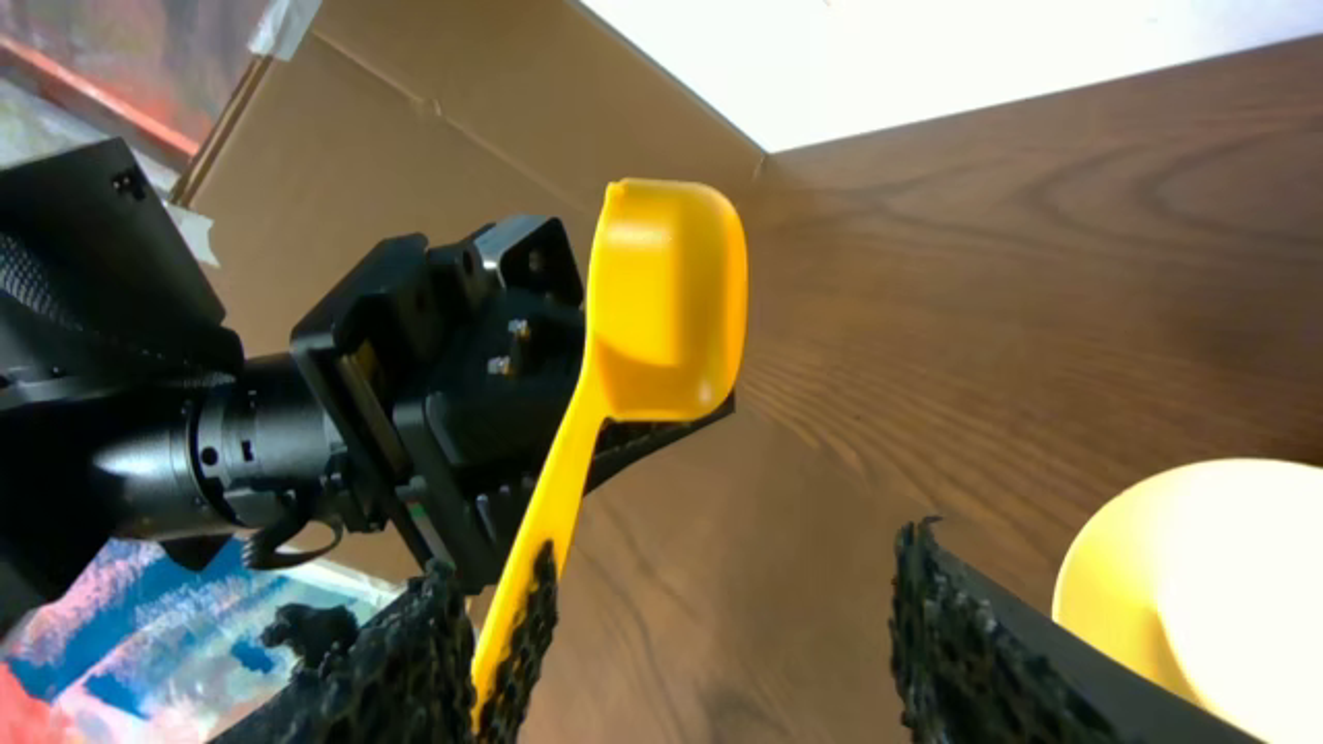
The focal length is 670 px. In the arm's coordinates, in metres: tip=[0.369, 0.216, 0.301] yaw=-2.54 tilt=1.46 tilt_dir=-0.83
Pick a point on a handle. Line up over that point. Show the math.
Handle: at (542, 515)
Where the gripper would land: below the picture
Offset right in the picture ≈ -0.009 m
Offset up in the picture ≈ 0.015 m
Picture right, in the arm's axes = (cos(yaw), sin(yaw)) = (cos(-2.54), sin(-2.54)) = (-0.824, -0.566)
Picture up, in the arm's axes = (-sin(yaw), cos(yaw)) = (0.566, -0.824)
Move = offset right · picture right + offset up · picture up = -0.009 · (-0.824, -0.566) + 0.015 · (0.566, -0.824) = (0.016, -0.007) m
New position = tip + move = (0.369, 0.216) + (0.016, -0.007) = (0.385, 0.209) m
Distance to move = √(0.016² + (-0.007)²) = 0.017 m
Lined up before the move (within 0.02 m)? 0.017 < 0.02, so yes
